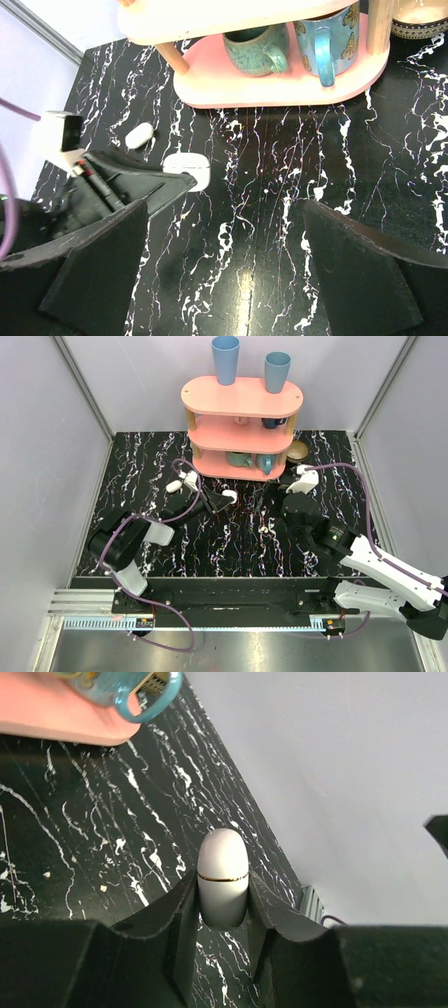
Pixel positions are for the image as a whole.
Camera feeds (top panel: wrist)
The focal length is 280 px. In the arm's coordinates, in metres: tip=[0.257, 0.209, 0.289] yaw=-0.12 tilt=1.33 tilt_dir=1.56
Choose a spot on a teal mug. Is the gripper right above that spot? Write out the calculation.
Teal mug: pixel (255, 49)
Where the gripper would land: (312, 260)
Offset right in the image ~ -0.024 m
Offset up in the image ~ 0.298 m
Image right, in the arm's axes = (cos(yaw), sin(yaw)) = (cos(-0.12), sin(-0.12)) = (0.993, -0.120)
Image up, in the arm's axes = (-sin(yaw), cos(yaw)) = (0.120, 0.993)
Move = offset right * image right + offset up * image up = -0.024 * (0.993, -0.120) + 0.298 * (0.120, 0.993) = (0.012, 0.299) m
Target = tip + move = (0.257, 0.209) + (0.012, 0.299) = (0.269, 0.508) m
Distance to move = sqrt(0.012**2 + 0.299**2) = 0.299 m
Lined up (within 0.02 m)? 0.299 >= 0.02, so no
